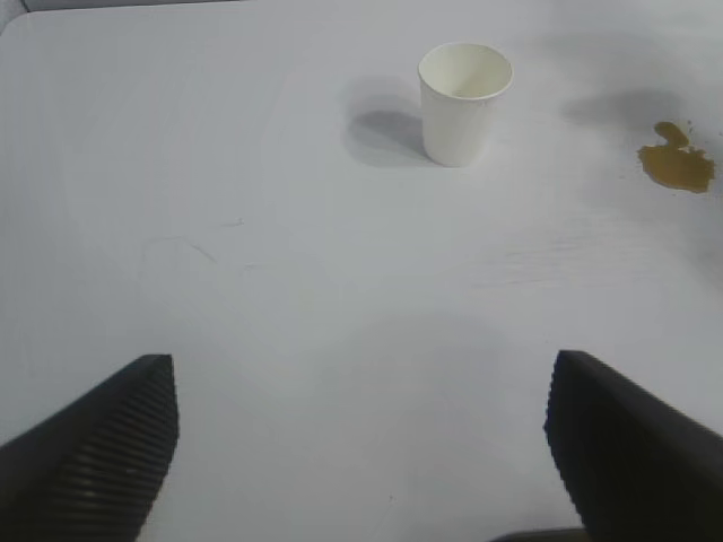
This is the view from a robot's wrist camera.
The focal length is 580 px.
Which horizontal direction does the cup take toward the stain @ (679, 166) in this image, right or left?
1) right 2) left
1
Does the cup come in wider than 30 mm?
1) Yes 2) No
1
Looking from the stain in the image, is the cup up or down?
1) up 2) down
1
